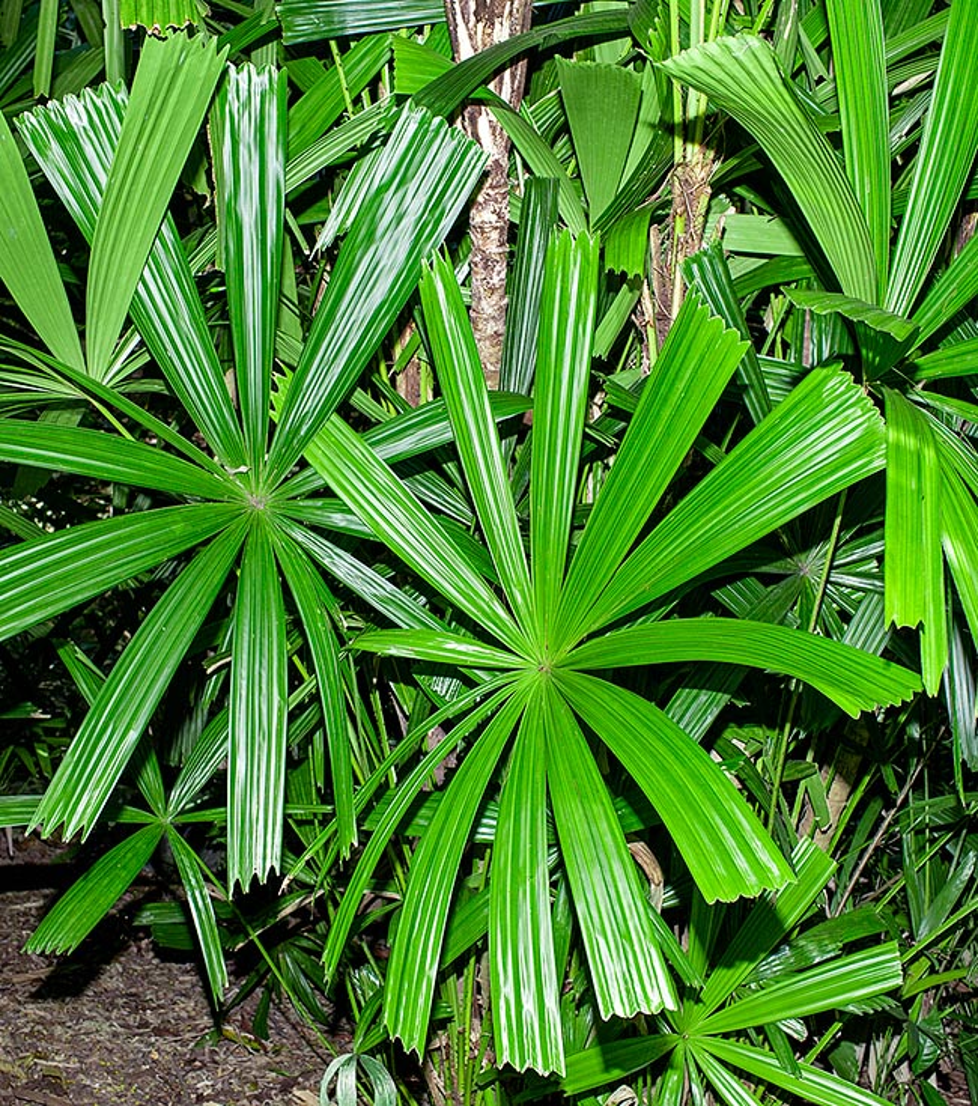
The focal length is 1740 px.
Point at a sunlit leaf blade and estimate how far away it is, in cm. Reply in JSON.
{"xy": [253, 237], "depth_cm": 156.5}
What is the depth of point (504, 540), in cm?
154.1
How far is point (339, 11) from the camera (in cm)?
173.8
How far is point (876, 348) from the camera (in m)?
1.46
